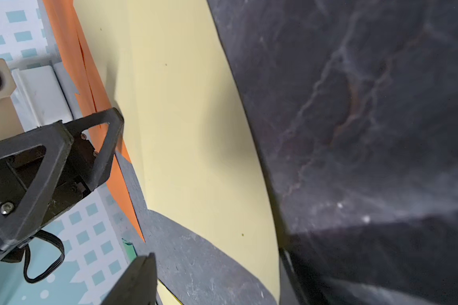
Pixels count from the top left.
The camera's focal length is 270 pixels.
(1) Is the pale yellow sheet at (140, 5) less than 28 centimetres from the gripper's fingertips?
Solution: Yes
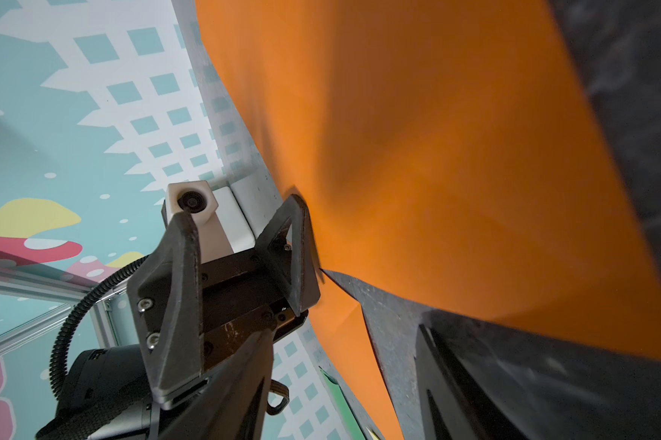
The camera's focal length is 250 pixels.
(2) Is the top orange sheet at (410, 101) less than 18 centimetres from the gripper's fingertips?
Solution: Yes
